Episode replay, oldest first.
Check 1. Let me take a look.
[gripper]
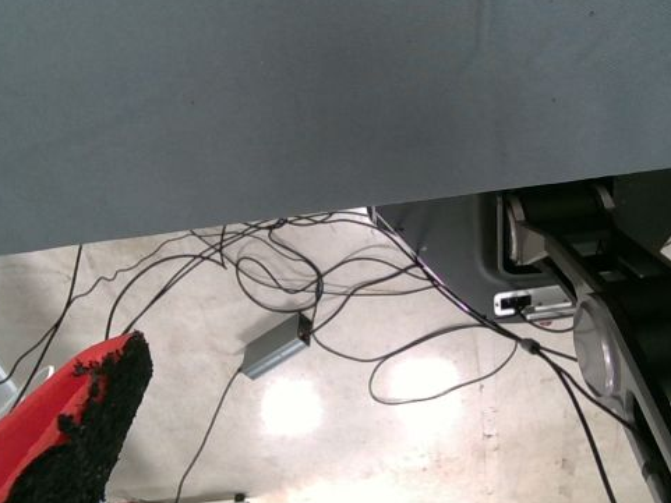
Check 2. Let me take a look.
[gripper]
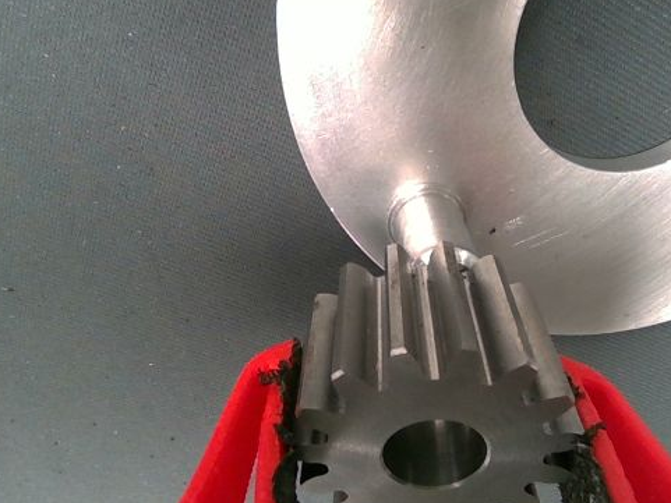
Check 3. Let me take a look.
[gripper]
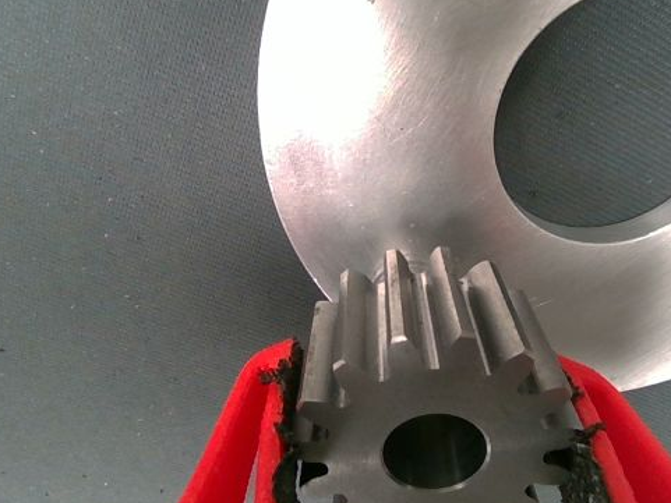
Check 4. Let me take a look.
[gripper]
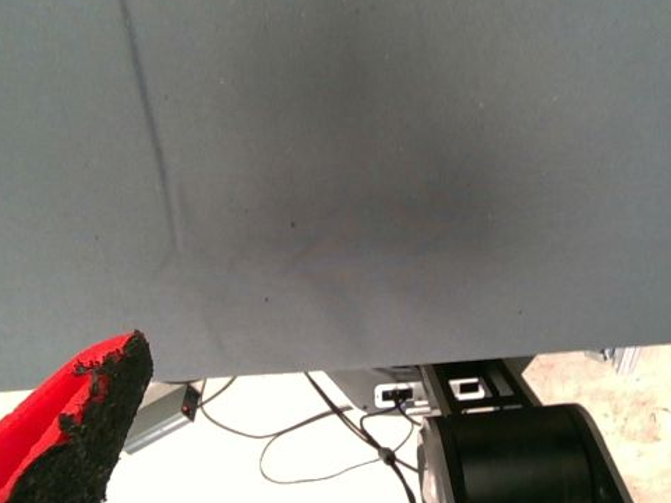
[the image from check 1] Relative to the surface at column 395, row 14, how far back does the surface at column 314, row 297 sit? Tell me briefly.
Something like 1197 mm.

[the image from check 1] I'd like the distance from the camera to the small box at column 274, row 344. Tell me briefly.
About 1428 mm from the camera.

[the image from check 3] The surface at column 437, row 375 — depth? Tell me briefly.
Roughly 70 mm from the viewpoint.

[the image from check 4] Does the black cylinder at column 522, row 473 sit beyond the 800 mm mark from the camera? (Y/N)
N

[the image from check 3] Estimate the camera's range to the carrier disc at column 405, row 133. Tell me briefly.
Roughly 97 mm from the viewpoint.

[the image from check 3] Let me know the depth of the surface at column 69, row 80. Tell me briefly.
Approximately 101 mm.

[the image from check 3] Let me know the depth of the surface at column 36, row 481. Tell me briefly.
Maybe 154 mm.

